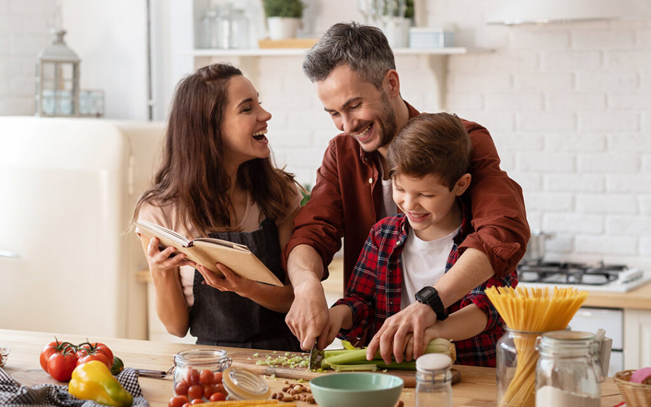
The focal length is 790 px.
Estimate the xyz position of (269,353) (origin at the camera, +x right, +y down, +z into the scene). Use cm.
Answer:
(-15, 39, 206)

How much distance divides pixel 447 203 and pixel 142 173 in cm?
193

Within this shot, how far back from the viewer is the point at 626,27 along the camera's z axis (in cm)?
351

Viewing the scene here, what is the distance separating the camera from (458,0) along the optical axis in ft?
12.3

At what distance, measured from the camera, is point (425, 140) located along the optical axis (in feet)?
6.57

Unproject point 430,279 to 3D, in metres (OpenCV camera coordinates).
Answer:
(0.29, 0.21, 2.14)

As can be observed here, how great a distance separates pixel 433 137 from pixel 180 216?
845mm

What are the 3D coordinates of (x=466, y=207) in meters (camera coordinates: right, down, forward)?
(0.39, 0.01, 2.17)

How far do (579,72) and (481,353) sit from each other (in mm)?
1969

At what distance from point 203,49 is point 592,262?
2.20 m

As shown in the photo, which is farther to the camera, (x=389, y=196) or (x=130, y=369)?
(x=389, y=196)

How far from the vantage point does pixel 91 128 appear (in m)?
3.50

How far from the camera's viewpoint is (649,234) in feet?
11.7

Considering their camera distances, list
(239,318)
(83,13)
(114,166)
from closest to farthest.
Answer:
(239,318), (114,166), (83,13)

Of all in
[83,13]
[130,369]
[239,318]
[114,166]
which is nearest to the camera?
[130,369]

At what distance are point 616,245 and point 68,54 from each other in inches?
109

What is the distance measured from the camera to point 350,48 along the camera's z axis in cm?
221

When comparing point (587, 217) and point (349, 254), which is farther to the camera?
point (587, 217)

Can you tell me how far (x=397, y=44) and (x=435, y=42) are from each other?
179 millimetres

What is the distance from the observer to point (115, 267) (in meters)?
3.50

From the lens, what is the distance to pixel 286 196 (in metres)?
2.57

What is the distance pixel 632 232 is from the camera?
11.7ft
